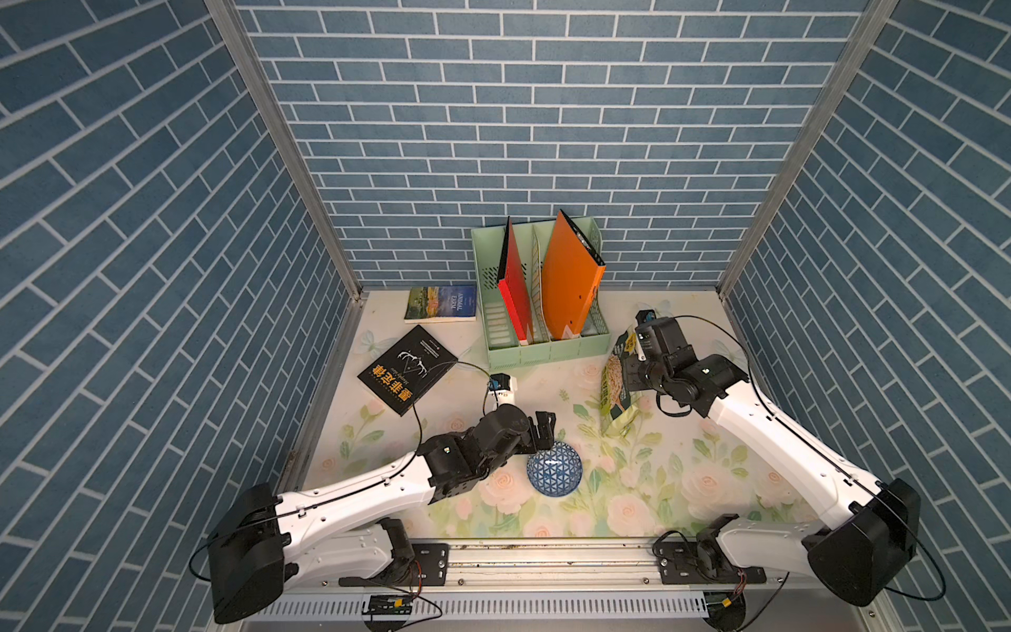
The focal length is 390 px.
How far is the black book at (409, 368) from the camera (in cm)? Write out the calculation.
Real size ≈ 14.8 cm
Endpoints: (389, 348), (429, 388)
Size in pixels = √((429 − 389)² + (388 − 348)²) = 57 px
Distance = focal length × real size / size in pixels = 390 × 14.8 / 57 = 101.3 cm
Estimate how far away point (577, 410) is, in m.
0.97
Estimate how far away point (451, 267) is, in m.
1.21
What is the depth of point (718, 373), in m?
0.55
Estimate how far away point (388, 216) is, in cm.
106.9
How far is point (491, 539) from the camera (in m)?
0.78
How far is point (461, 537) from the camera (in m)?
0.78
